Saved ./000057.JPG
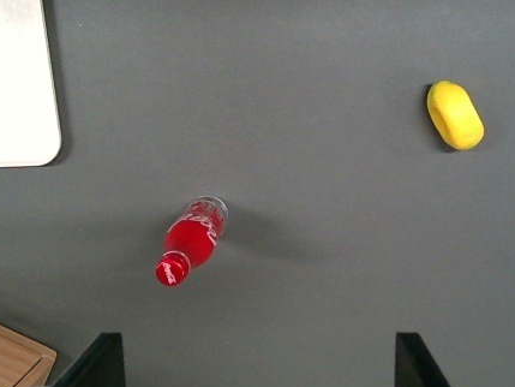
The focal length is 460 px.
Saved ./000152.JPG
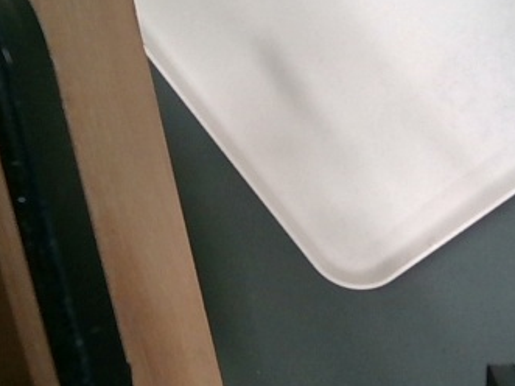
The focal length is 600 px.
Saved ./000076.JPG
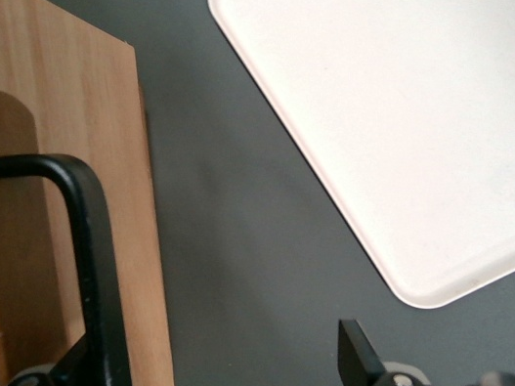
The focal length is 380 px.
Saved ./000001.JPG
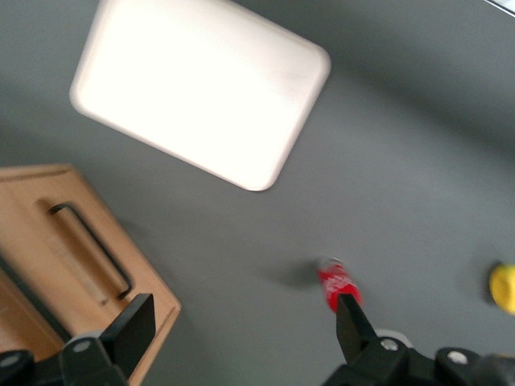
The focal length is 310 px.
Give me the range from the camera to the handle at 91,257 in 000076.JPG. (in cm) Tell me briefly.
Roughly 11.0 cm from the viewpoint.
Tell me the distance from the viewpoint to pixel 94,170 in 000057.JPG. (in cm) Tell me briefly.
About 60.5 cm from the camera.
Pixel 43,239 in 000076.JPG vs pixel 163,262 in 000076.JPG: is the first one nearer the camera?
yes
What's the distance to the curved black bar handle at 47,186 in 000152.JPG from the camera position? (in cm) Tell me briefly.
It's about 10.7 cm away.
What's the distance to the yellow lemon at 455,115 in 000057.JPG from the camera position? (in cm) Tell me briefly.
It's roughly 51.5 cm from the lens.
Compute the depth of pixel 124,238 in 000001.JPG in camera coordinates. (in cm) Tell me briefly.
Roughly 57.0 cm from the viewpoint.
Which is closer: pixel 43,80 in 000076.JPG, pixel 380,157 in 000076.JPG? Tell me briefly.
Pixel 43,80 in 000076.JPG sits closer.
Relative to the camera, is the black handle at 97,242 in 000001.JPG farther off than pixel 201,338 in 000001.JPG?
no
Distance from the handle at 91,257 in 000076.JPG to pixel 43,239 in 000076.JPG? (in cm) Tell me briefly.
About 4.2 cm, straight-line.
